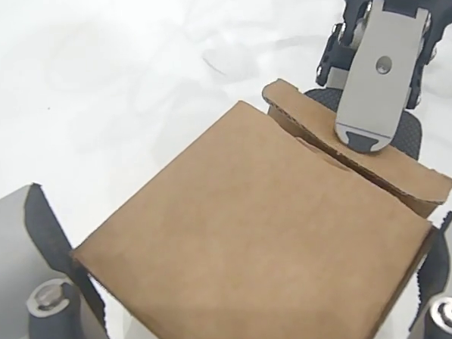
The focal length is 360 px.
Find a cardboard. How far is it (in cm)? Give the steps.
Location: (267, 253)
Endpoints: (185, 149), (378, 326)
Size in the image = sqrt((378 - 185)^2 + (326 - 149)^2) = 262 px
True size ≈ 8.1 cm
Depth = focal length * true size / size in the image = 360 * 8.1 / 262 = 11.1 cm
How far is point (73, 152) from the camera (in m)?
0.22
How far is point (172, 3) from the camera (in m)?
0.29
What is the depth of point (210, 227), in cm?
10.8
